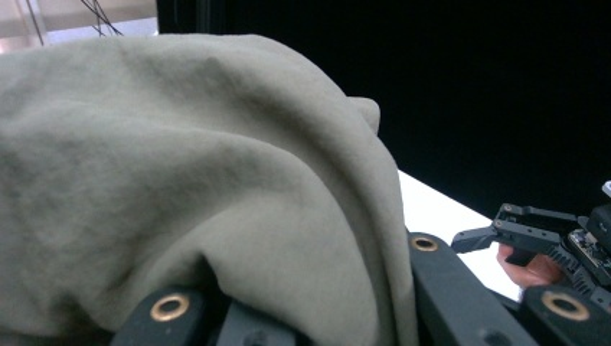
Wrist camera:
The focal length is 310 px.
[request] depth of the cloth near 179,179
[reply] Somewhere near 69 mm.
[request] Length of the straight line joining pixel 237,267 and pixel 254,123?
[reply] My estimate is 34 mm.
